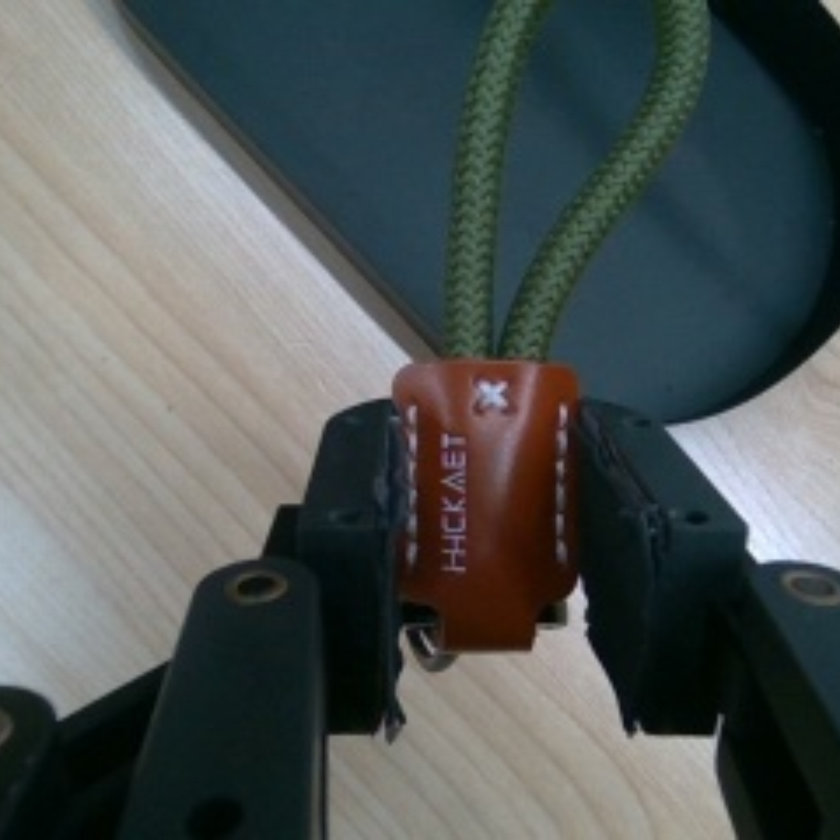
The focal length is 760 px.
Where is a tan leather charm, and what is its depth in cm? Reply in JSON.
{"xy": [488, 540], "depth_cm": 9.6}
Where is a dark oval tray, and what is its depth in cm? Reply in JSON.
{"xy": [736, 267], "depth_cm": 24.4}
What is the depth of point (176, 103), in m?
0.251
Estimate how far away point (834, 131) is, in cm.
24.1
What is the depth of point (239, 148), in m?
0.250
